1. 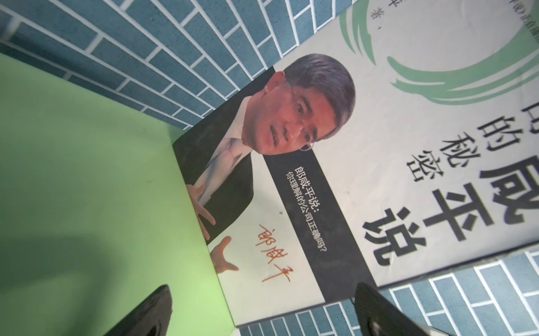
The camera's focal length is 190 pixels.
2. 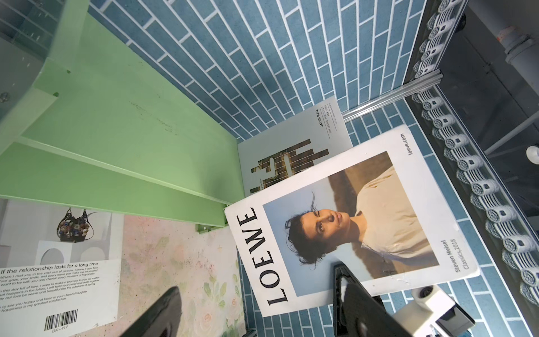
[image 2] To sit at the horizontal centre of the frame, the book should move left.
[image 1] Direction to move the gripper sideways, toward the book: right.
